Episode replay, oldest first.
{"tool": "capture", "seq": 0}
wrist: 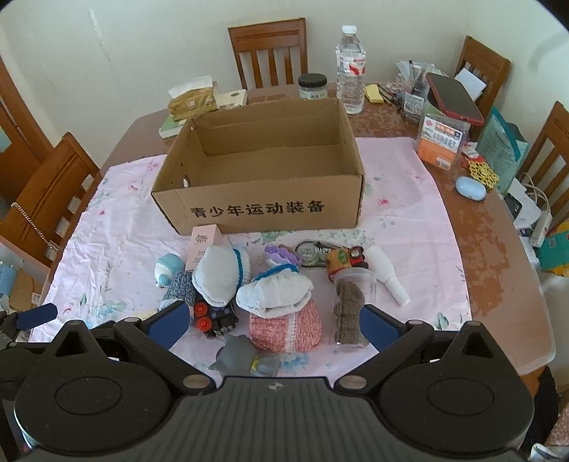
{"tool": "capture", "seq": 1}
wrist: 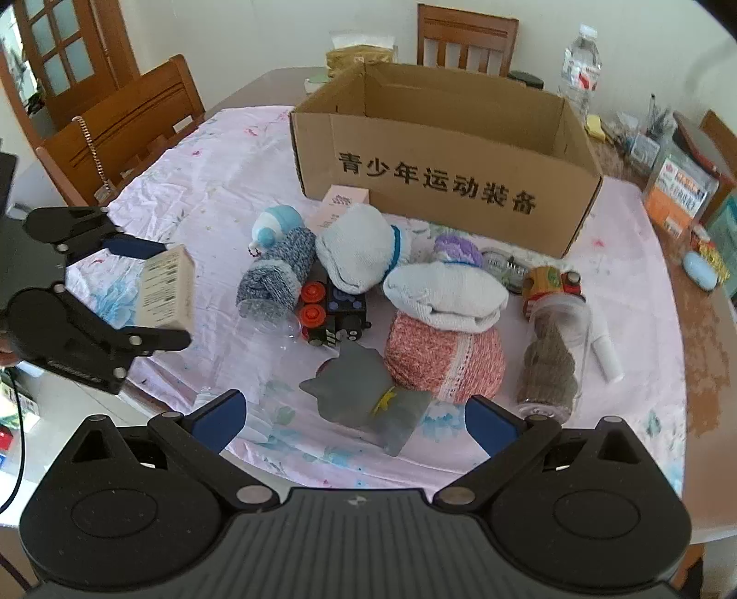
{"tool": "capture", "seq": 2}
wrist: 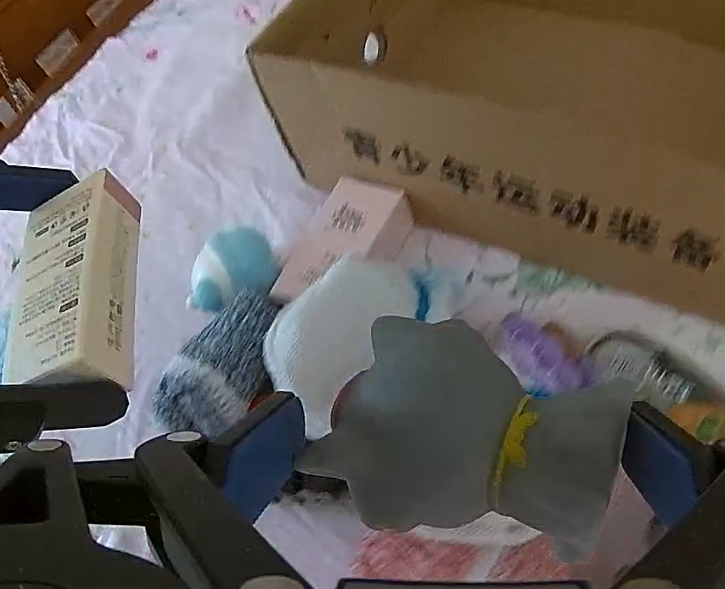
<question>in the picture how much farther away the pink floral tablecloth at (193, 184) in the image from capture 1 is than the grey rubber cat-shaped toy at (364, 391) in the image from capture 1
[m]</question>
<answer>0.199</answer>
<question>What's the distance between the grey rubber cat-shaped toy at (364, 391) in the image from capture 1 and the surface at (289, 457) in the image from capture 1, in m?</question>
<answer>0.071</answer>
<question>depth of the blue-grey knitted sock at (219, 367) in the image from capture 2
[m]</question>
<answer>0.279</answer>
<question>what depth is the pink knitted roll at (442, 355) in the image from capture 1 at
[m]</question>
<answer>0.216</answer>
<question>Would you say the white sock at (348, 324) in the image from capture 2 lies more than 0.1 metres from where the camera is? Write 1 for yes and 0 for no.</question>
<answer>1</answer>
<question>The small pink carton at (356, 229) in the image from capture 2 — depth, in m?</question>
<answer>0.323</answer>
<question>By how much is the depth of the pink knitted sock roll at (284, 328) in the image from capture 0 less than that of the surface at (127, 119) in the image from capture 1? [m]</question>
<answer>0.213</answer>
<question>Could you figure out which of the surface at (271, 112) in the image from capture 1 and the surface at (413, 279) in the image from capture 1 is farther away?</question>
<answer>surface at (271, 112) in the image from capture 1</answer>
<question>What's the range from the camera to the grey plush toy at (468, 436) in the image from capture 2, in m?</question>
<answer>0.127</answer>
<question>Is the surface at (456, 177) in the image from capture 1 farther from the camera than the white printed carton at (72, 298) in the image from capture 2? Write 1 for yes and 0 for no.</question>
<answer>1</answer>
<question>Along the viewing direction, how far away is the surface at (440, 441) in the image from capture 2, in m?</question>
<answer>0.128</answer>
